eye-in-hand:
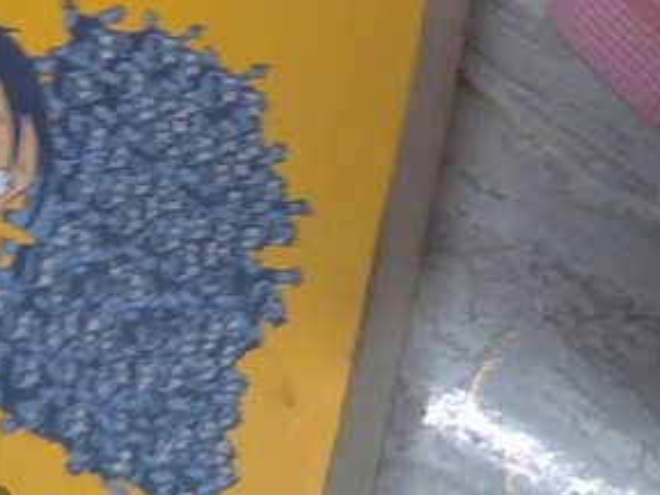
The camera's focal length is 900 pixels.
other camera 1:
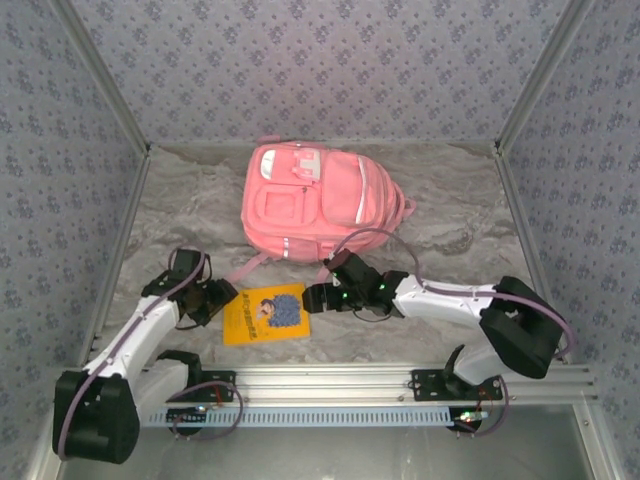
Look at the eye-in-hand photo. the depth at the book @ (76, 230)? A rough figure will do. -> approximately 18 centimetres
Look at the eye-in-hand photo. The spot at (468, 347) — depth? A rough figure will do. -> approximately 15 centimetres
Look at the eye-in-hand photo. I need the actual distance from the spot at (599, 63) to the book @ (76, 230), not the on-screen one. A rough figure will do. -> approximately 11 centimetres
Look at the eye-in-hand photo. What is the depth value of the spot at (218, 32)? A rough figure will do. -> approximately 16 centimetres
